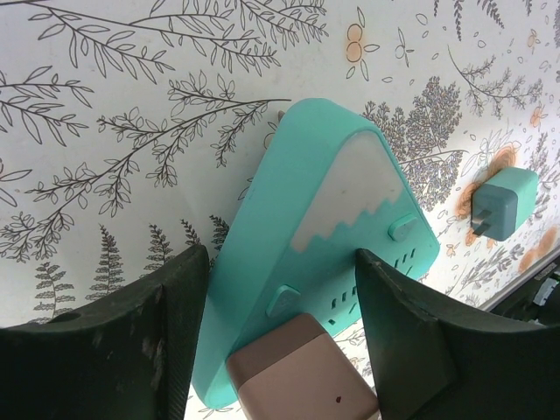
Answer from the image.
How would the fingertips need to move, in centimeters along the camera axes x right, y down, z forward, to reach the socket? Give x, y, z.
(0.9, -2.2, -3.5)
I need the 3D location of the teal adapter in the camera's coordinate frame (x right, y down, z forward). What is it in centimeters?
(16.5, -0.7, 24.7)
